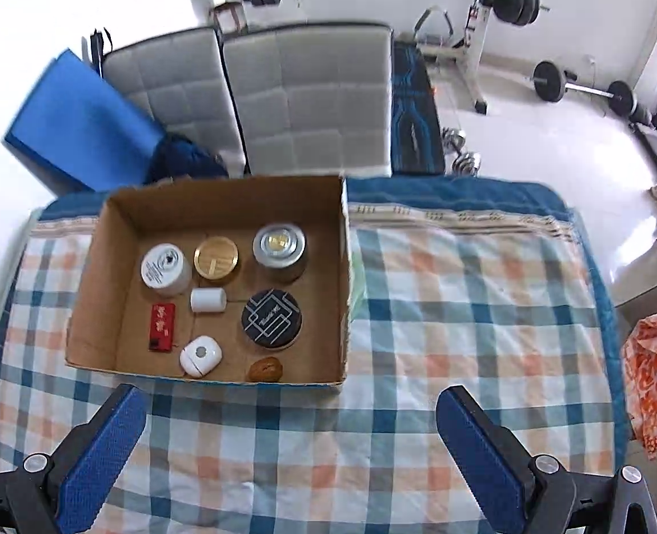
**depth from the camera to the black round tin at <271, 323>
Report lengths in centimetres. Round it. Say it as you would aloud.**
Forty-three centimetres.

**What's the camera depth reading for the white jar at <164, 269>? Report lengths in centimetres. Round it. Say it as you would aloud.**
Forty-five centimetres.

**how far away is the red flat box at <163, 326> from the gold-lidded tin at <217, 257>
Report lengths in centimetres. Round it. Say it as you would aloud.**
Twelve centimetres.

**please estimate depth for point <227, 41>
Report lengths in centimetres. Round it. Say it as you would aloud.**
Sixty-five centimetres.

